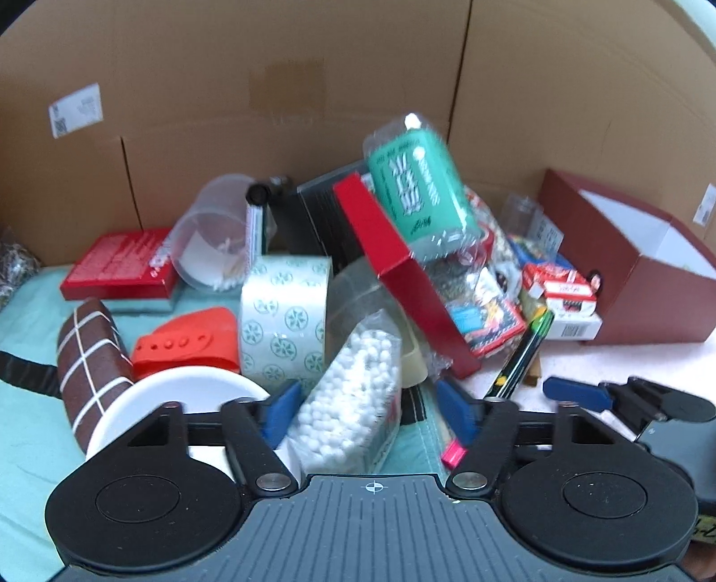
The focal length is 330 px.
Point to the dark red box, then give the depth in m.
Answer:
[627, 269], 0.228 m

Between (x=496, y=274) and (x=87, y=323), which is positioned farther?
(x=496, y=274)

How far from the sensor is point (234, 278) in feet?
0.998

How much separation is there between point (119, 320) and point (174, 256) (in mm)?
86

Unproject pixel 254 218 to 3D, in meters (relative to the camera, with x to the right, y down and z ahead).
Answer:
(-0.095, -0.071, 0.256)

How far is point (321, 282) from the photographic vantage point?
0.622 ft

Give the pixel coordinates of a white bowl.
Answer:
(179, 394)

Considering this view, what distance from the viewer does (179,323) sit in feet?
0.845

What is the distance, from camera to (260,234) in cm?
25.6

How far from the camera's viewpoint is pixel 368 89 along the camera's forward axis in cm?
28.1

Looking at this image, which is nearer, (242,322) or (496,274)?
(242,322)

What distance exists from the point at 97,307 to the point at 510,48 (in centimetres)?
47.2

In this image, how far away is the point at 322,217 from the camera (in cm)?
25.6

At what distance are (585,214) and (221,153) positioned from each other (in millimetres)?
384

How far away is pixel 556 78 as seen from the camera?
0.274 meters

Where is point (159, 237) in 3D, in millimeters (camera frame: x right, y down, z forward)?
(-234, -75, 313)

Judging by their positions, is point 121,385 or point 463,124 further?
point 463,124

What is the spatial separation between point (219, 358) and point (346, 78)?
27.7 centimetres

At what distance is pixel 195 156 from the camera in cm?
29.6

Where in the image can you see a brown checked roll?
[90,349]
